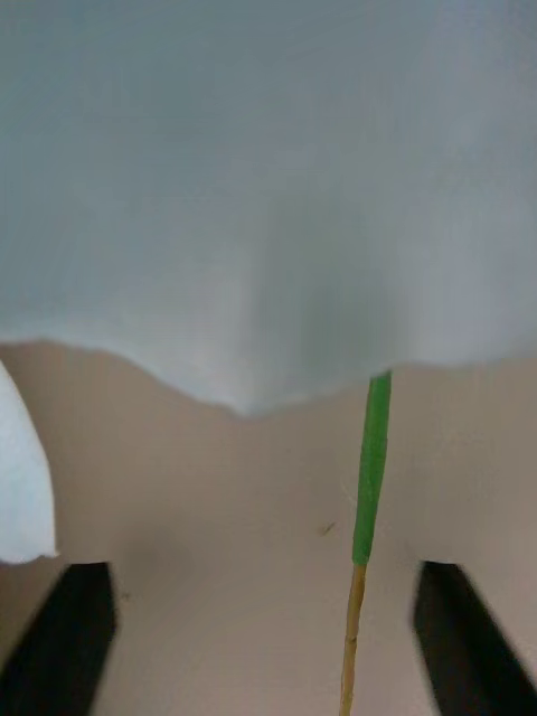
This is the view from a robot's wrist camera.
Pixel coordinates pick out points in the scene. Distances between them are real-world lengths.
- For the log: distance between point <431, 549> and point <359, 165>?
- 0.09 m
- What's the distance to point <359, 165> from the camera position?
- 0.10 m
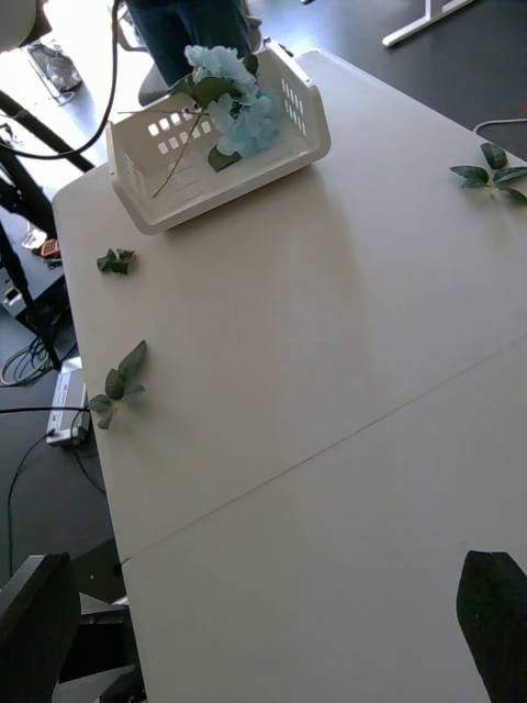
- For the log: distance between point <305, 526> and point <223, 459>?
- 0.13 m
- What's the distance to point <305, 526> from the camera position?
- 0.45 m
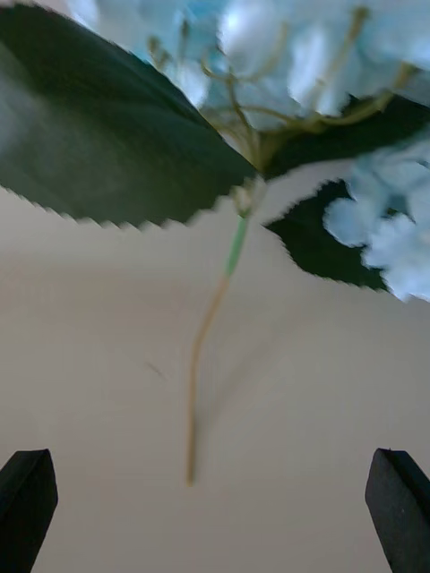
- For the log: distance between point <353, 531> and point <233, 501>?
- 0.09 m
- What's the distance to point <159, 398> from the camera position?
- 0.21 m
